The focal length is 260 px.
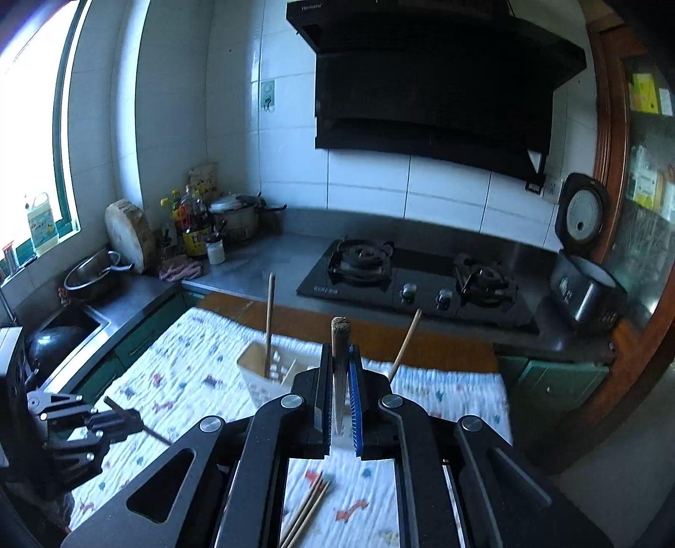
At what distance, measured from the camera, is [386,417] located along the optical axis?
75 mm

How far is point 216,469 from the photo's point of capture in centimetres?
5.2

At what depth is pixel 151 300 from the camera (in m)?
0.698

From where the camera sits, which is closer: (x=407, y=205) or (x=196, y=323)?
(x=196, y=323)

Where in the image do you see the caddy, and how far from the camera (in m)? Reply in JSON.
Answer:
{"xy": [253, 380], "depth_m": 0.313}

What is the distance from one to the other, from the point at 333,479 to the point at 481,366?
39.0cm

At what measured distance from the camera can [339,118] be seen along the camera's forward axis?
0.836 metres

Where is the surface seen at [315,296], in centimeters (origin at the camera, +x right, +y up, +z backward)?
(-6.0, -2.7, -74.2)

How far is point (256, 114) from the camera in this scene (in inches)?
36.96

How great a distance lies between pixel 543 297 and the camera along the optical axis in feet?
2.459

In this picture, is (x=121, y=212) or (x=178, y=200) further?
(x=178, y=200)

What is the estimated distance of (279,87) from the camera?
2.789ft

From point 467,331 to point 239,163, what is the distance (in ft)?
3.864

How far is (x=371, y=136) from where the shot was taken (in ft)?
2.759

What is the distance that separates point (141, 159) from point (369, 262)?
1002mm

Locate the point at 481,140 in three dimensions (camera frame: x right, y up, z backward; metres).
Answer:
(0.524, 0.531, -0.725)

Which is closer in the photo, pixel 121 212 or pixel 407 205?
pixel 121 212

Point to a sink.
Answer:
[63,333]

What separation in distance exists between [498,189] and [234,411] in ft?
3.657
